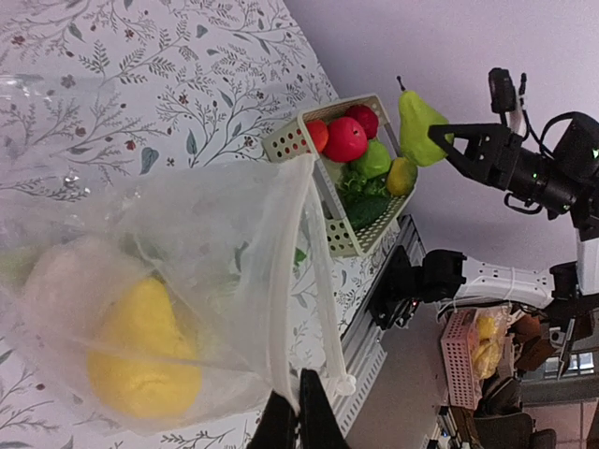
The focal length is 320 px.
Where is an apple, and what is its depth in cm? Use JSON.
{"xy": [348, 142], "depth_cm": 49.3}
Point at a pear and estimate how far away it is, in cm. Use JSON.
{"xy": [416, 114], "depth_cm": 33.3}
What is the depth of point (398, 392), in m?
0.57
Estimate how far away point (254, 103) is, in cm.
44.2
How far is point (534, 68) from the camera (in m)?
0.44
